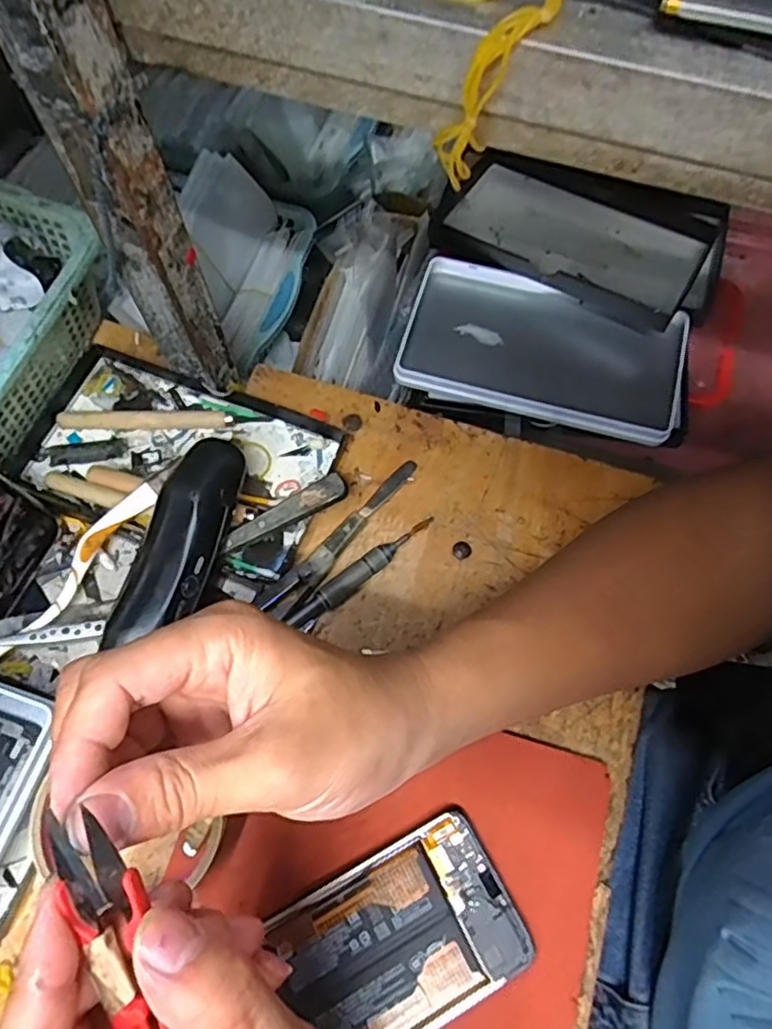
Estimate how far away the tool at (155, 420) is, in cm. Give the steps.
Edge pixels: (55, 421), (231, 421)
True size parallel to the image plane ≈ 11.1 cm
Size in the image = 231 - 55 = 176 px
Focal length ≈ 640 px
Depth = focal length × true size / size in the image = 640 × 11.1 / 176 = 40.4 cm
